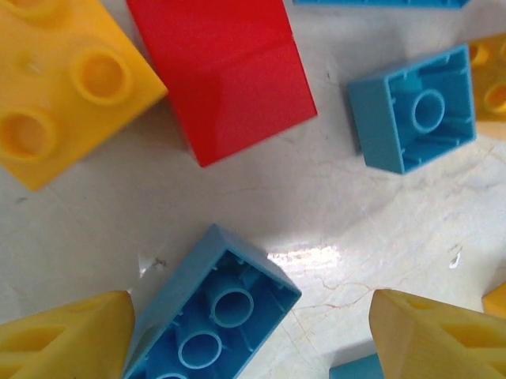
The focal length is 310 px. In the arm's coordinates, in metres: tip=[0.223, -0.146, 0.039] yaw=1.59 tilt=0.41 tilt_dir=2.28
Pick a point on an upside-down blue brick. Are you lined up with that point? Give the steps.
Upside-down blue brick: at (212, 317)
Spot straight below the gripper: (249, 304)
Gap right in the image ≈ -0.011 m
Gap up in the image ≈ -0.003 m
Image right, in the arm's axes = (cos(yaw), sin(yaw)) = (cos(1.59), sin(1.59)) = (-0.019, 1.000)
Image up, in the arm's axes = (-sin(yaw), cos(yaw)) = (-1.000, -0.019)
Move = gap right · image right + gap up · image up = -0.011 · (-0.019, 1.000) + (-0.003) · (-1.000, -0.019) = (0.003, -0.011) m
New position = tip + move = (0.223, -0.146) + (0.003, -0.011) = (0.226, -0.157) m
Distance to move = √(0.003² + (-0.011)²) = 0.011 m
Lined up (within 0.02 m)? 0.011 < 0.02, so yes
